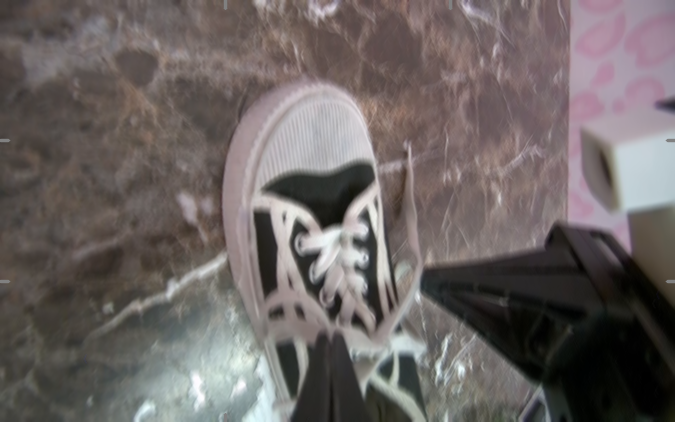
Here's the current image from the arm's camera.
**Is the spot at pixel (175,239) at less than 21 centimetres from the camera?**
Yes.

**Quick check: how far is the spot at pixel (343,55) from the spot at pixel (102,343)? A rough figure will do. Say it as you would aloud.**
Twenty-one centimetres.

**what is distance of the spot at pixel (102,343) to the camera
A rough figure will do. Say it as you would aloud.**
Eleven centimetres.

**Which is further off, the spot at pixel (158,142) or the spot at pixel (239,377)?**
The spot at pixel (239,377).

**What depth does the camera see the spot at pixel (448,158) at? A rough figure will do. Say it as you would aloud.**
Twenty-five centimetres.

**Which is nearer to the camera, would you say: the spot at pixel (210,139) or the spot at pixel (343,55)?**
The spot at pixel (210,139).

